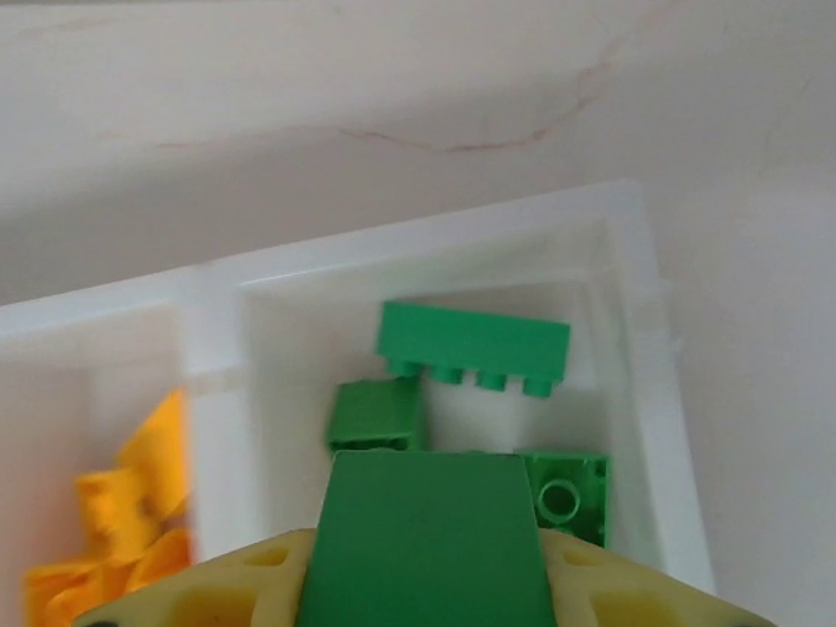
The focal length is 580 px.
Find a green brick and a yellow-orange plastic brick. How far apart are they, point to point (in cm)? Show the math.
Green brick: at (426, 605), depth ≈ 7.0 cm
Yellow-orange plastic brick: at (155, 450), depth ≈ 21.7 cm
Offset in the image plane ≈ 9.9 cm
Depth offset = 21.7 − 7.0 = 14.7 cm
Distance = √(offset in the image plane² + depth offset²) = √(9.9² + 14.7²) = 17.7 cm
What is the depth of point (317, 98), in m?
0.254
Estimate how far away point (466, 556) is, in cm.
7.7
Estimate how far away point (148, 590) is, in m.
0.071
